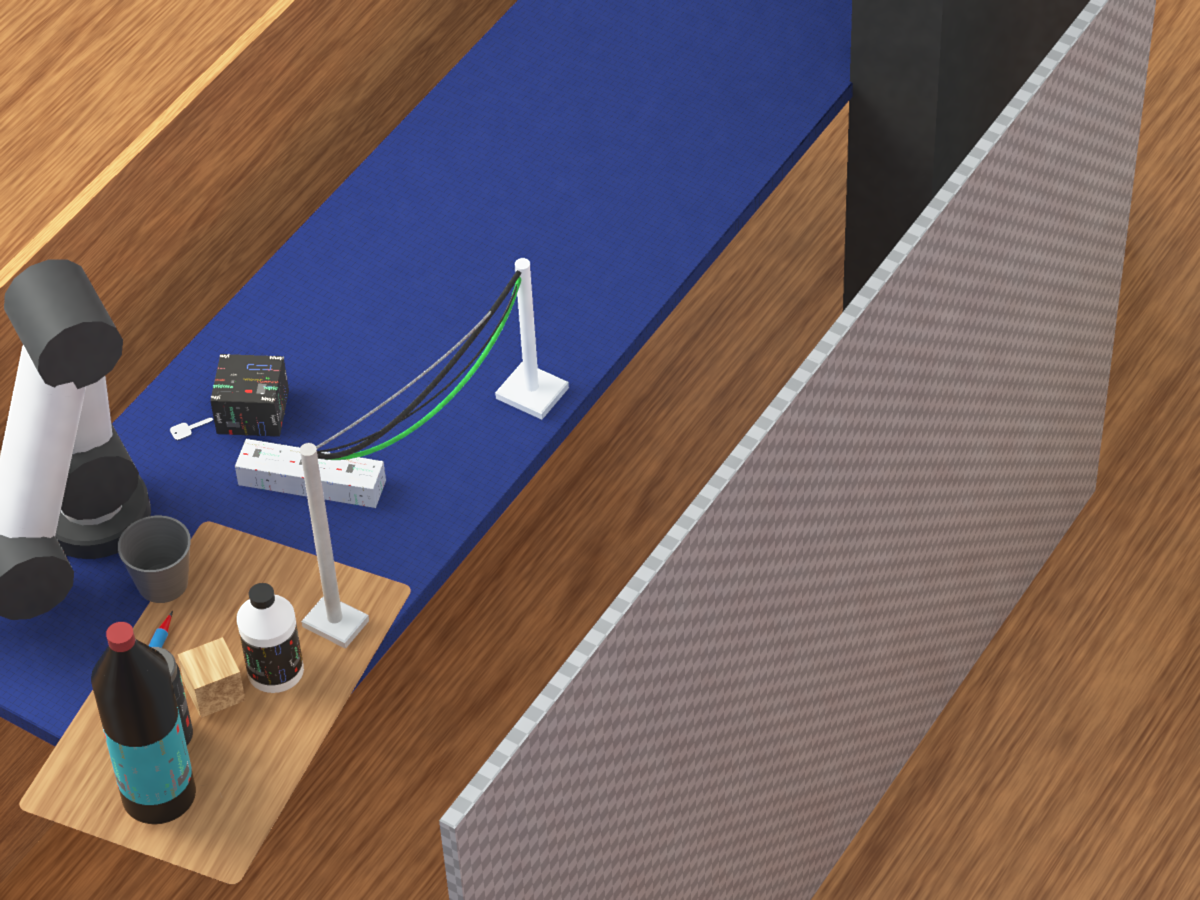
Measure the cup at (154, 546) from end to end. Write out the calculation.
True span ≈ 10.6 cm
Opposite edges: (154, 516), (154, 602)
Span in the image = 602 - 516 = 86 px
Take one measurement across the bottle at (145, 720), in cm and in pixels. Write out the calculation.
True span ≈ 8.5 cm
Opposite edges: (104, 731), (178, 713)
Span in the image = √((178 - 104)² + (731 - 713)²) = 76 px
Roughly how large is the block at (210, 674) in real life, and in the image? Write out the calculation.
True span ≈ 8.1 cm
Opposite edges: (199, 646), (224, 708)
Span in the image = √((224 - 199)² + (708 - 646)²) = 67 px
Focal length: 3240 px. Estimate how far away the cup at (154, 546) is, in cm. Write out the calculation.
Depth = focal length · true span / span in the image = 3240 · 10.6 / 86 = 399.3 cm
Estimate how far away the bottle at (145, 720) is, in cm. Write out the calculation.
Depth = focal length · true span / span in the image = 3240 · 8.5 / 76 = 362.4 cm
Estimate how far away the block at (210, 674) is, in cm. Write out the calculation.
Depth = focal length · true span / span in the image = 3240 · 8.1 / 67 = 391.7 cm
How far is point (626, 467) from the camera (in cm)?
529.7
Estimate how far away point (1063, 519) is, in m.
5.13
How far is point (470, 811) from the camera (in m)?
3.46
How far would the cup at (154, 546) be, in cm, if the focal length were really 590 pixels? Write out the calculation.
Depth = focal length · true span / span in the image = 590 · 10.6 / 86 = 72.7 cm
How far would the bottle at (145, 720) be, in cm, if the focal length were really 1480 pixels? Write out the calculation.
Depth = focal length · true span / span in the image = 1480 · 8.5 / 76 = 165.5 cm
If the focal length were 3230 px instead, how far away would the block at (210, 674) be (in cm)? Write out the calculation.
Depth = focal length · true span / span in the image = 3230 · 8.1 / 67 = 390.5 cm
